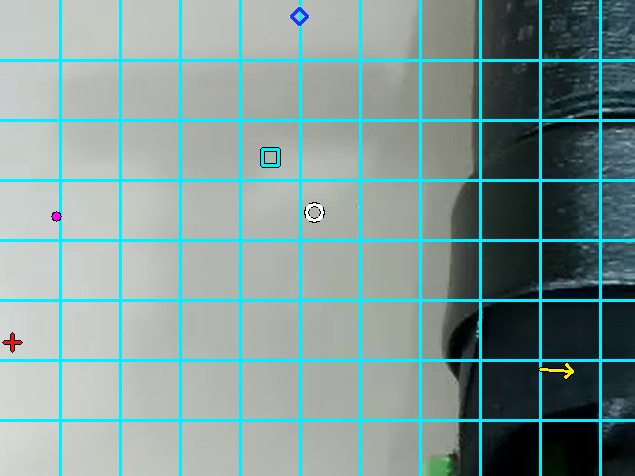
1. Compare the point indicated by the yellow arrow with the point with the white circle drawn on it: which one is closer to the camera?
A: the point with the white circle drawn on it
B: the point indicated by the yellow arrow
B
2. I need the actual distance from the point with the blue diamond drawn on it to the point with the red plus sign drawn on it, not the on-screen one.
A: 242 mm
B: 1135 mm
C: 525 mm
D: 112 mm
D
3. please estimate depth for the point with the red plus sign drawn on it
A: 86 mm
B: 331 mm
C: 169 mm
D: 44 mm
C
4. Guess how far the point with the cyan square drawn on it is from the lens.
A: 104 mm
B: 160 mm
B
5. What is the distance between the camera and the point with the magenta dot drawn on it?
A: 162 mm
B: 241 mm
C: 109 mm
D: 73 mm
A
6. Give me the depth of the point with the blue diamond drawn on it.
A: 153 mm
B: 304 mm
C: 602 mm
A
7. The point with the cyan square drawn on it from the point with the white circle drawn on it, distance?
17 mm.
